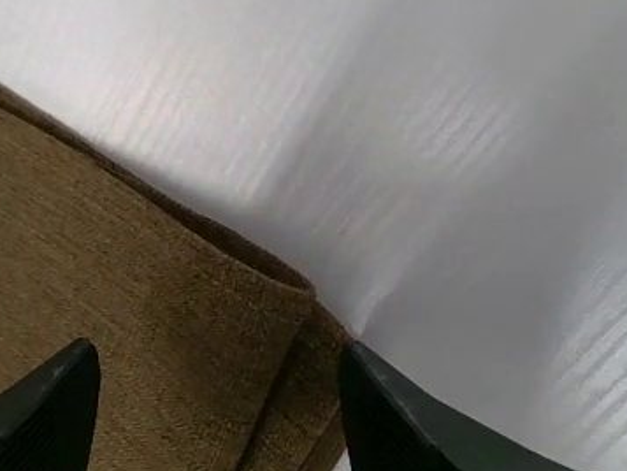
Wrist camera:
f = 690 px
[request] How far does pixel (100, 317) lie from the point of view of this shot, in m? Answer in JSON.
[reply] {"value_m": 0.174}
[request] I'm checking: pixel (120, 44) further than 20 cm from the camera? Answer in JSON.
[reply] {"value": false}
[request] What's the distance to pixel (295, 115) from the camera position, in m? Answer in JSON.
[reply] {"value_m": 0.158}
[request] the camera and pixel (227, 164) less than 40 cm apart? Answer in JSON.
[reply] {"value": true}
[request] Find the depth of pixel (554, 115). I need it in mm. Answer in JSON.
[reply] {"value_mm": 144}
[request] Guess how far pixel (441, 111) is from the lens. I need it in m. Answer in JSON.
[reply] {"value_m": 0.150}
